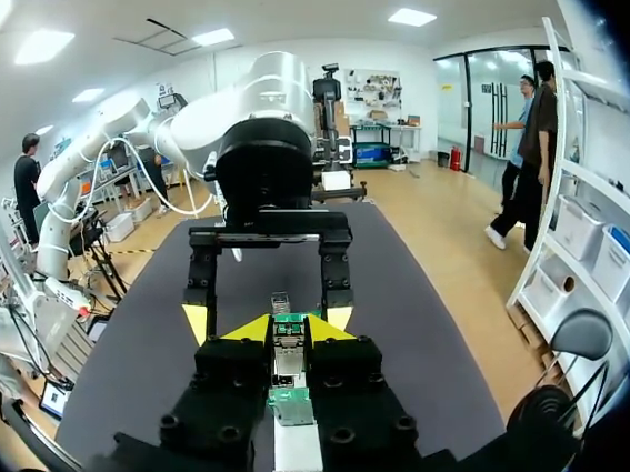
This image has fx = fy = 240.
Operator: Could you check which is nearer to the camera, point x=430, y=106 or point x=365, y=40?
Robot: Point x=365, y=40.
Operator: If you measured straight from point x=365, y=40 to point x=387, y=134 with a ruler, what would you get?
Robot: Roughly 1.81 meters.
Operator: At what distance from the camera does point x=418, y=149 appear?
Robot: Roughly 4.00 meters.
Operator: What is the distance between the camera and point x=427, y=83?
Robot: Roughly 3.38 meters.
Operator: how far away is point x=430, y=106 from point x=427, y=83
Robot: Roughly 0.45 meters.
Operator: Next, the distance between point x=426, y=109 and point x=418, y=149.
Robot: Roughly 0.83 meters.
